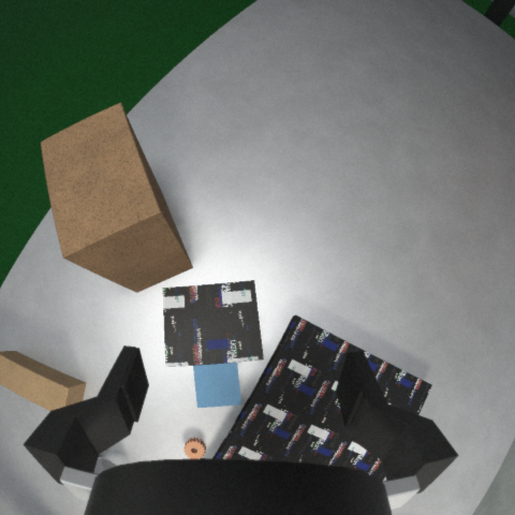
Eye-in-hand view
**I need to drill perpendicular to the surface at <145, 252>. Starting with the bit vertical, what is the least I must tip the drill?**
90 deg

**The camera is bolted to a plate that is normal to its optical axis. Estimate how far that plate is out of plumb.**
76 deg

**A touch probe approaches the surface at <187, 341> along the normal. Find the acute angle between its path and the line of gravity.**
9 deg

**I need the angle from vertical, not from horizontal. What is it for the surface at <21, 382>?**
90 deg

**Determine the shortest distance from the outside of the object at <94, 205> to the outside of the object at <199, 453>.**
20.5cm

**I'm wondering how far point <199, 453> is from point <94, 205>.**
31.8cm

